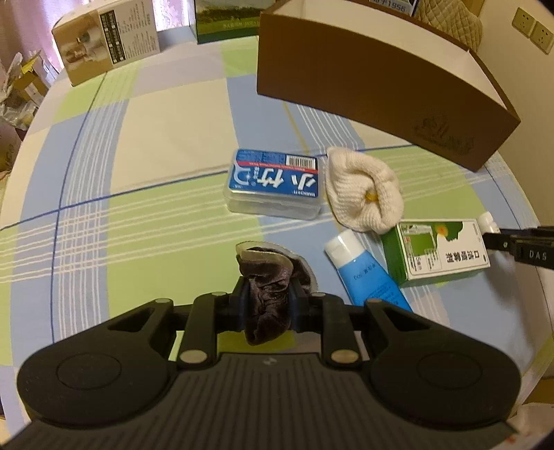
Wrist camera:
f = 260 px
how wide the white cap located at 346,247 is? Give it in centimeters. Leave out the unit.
2.7
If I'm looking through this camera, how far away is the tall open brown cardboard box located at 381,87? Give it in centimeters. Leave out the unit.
24.7
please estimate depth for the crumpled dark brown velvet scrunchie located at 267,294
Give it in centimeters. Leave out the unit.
13.9
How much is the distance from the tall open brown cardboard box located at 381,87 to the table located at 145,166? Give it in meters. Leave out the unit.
0.277
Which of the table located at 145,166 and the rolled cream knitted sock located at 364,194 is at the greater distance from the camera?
table
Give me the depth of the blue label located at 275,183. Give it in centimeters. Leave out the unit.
21.4
